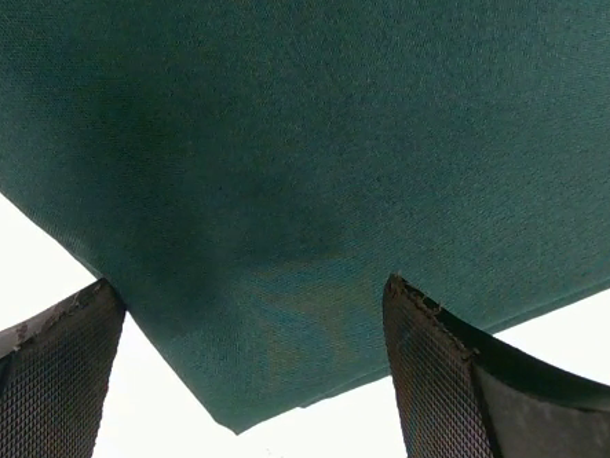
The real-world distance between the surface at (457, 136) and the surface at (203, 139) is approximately 6.8 cm.
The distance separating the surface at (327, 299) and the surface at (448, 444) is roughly 8.4 cm.
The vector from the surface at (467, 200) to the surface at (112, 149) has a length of 10.1 cm.
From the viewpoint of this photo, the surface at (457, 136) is 14.8 cm away.
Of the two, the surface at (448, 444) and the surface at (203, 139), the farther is the surface at (203, 139).
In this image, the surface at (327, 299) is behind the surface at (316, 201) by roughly 2.5 cm.
